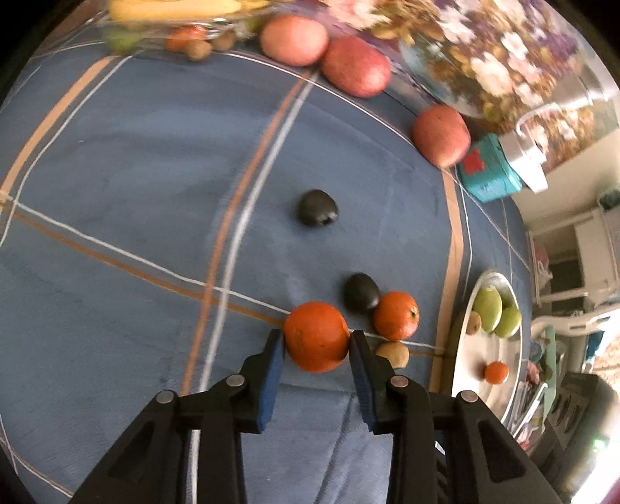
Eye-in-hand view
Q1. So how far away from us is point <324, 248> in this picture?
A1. 15.8 centimetres

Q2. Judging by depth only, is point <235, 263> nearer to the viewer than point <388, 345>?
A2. yes

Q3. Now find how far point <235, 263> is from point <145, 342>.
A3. 7.0 centimetres

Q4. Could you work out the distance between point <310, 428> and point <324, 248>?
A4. 12.2 centimetres

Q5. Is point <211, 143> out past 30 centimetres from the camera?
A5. no

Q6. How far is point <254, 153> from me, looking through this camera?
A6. 14.6 centimetres

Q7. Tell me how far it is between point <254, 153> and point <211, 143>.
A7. 3.1 centimetres

